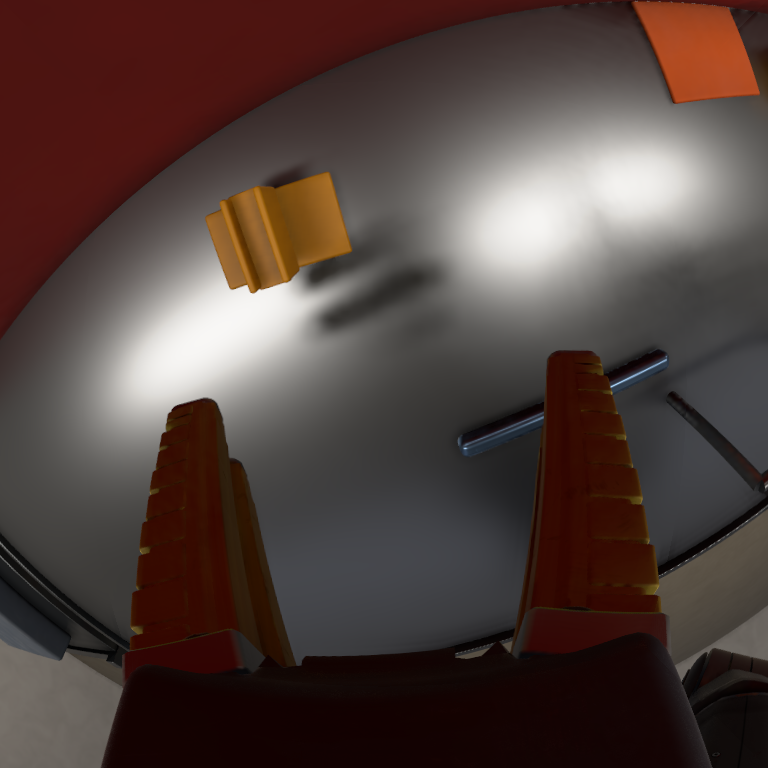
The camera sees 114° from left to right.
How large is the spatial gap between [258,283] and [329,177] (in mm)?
73

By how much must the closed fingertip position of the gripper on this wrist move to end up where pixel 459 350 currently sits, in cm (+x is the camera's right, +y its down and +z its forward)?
(4.9, -3.7, 10.1)

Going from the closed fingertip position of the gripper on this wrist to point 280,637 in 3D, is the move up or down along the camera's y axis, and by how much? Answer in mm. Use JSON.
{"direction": "down", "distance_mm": 51}

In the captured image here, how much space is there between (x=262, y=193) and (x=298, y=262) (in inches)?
2.32

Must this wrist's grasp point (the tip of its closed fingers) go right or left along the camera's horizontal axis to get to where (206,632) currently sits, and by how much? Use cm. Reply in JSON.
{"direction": "left", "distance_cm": 3.2}

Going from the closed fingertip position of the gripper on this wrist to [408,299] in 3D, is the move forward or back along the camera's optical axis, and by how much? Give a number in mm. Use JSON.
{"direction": "forward", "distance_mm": 84}

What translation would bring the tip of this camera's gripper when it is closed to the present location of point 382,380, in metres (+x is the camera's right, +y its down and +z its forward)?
(-0.001, -0.017, 0.110)

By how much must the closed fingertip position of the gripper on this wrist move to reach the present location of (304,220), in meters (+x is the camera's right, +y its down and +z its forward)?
(-0.046, -0.108, 0.056)

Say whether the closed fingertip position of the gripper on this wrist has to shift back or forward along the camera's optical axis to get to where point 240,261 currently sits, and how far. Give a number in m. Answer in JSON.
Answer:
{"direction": "forward", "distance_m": 0.025}

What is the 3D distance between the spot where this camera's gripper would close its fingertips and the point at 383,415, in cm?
12.3

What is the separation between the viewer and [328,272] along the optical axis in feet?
0.726

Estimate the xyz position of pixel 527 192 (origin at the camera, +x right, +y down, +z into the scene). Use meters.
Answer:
(0.085, -0.114, 0.199)

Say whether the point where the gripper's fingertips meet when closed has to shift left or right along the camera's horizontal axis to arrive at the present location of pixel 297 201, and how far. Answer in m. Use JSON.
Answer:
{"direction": "left", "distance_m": 0.049}

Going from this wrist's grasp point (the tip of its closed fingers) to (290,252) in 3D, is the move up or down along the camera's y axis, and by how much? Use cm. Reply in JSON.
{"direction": "up", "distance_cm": 8.3}

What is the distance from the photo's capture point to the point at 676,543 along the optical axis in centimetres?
37.8

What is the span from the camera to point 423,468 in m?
0.292

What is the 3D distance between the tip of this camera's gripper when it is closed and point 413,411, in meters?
0.123

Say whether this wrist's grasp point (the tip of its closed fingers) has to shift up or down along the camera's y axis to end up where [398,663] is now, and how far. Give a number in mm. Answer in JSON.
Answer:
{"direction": "down", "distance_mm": 28}

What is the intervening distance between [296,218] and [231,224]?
4.9 centimetres

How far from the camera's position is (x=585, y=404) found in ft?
0.321
